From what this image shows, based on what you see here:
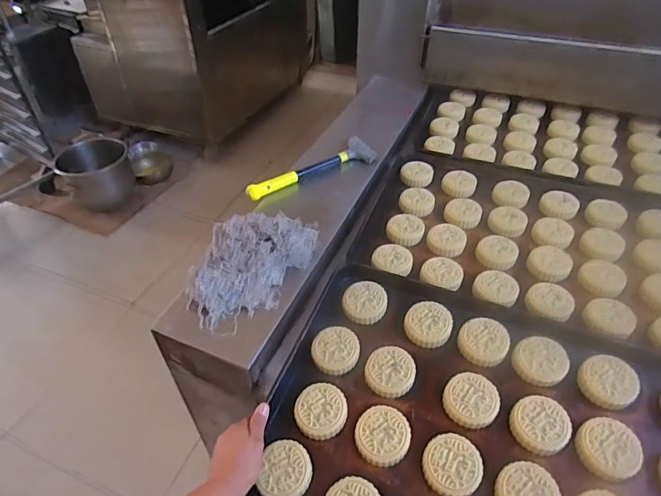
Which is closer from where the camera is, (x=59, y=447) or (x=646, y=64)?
(x=646, y=64)

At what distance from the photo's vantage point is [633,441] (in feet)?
1.83

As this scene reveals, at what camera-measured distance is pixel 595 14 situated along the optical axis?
3.430ft

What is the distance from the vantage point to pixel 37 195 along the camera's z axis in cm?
233.8

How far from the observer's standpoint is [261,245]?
74.6 centimetres

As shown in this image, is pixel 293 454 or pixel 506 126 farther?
pixel 506 126

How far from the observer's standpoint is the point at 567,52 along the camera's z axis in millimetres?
1076

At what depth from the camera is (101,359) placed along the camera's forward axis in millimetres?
1682

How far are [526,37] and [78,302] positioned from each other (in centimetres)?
175.5

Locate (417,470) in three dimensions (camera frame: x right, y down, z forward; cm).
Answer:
(11.2, 28.7, 57.5)

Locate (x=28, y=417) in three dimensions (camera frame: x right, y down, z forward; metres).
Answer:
(-1.027, 0.576, 1.513)

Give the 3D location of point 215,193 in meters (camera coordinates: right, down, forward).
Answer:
(-0.662, -0.316, 2.562)

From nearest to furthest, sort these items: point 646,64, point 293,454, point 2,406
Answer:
point 293,454 < point 646,64 < point 2,406

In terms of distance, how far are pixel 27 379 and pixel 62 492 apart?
0.41m

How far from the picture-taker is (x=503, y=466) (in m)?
0.56

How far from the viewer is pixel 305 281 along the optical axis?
752mm

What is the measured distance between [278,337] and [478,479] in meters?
0.34

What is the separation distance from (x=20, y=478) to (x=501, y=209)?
1.70 m

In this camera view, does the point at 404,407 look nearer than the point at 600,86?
Yes

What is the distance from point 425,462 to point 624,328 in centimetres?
38.7

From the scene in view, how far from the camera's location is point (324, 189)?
934 millimetres

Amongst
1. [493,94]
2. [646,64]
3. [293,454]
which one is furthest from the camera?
[493,94]

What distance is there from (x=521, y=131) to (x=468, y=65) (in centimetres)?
23.1
